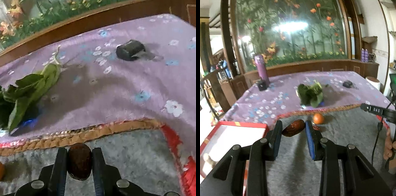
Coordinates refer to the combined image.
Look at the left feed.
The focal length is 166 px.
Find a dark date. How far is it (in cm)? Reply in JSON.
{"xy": [79, 161], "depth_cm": 11.0}
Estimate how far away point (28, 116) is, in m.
0.29
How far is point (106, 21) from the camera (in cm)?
109.0
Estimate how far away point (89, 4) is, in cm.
107.4
